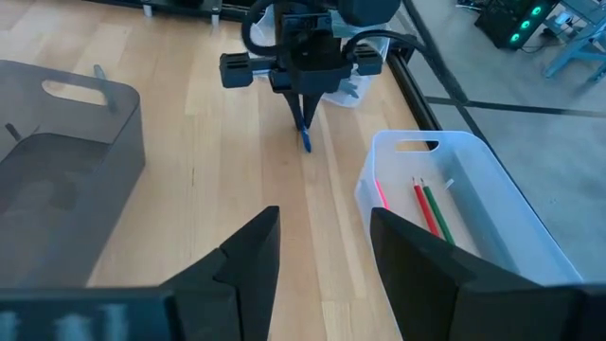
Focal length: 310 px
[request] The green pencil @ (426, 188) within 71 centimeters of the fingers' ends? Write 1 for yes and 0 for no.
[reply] 1
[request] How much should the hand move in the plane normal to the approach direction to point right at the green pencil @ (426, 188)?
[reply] right by 13.8 centimeters / down by 9.6 centimeters
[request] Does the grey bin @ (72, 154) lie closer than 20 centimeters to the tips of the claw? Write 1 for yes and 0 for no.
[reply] 0
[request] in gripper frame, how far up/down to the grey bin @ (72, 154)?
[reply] down by 4.2 centimeters
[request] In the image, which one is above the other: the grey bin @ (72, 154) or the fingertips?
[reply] the grey bin @ (72, 154)
